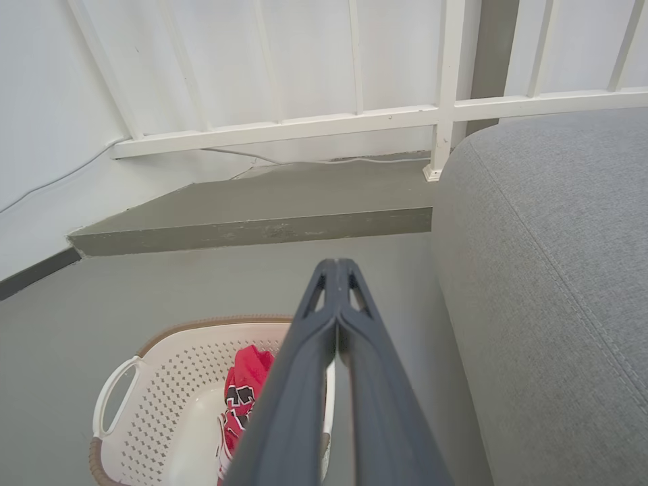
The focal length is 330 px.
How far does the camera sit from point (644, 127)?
35.8 cm.

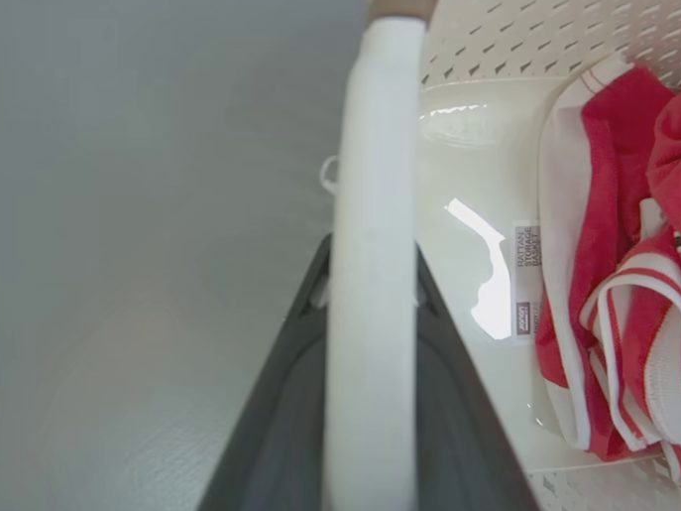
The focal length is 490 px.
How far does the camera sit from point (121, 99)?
22.0 cm.

